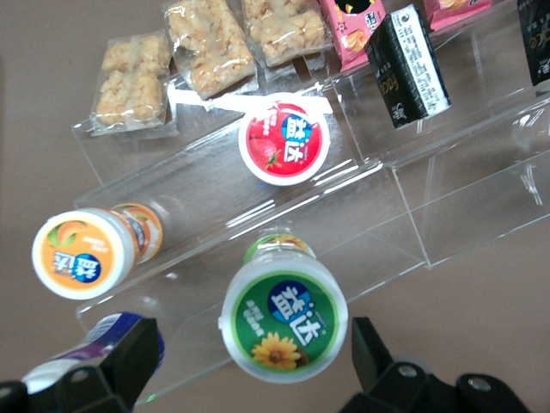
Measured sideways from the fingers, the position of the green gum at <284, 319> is 12mm to the right.
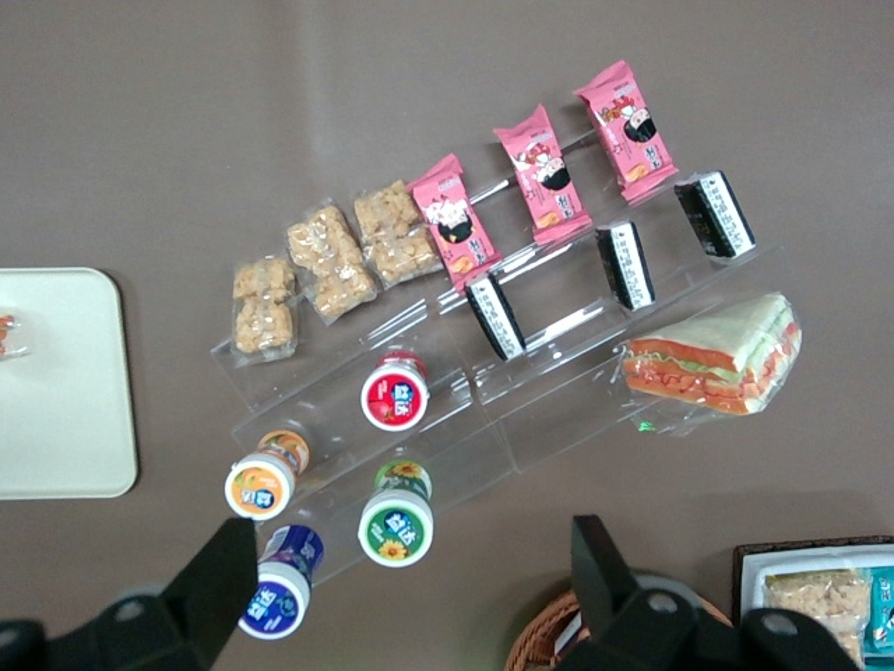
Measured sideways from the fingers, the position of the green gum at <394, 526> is 35mm to the left.
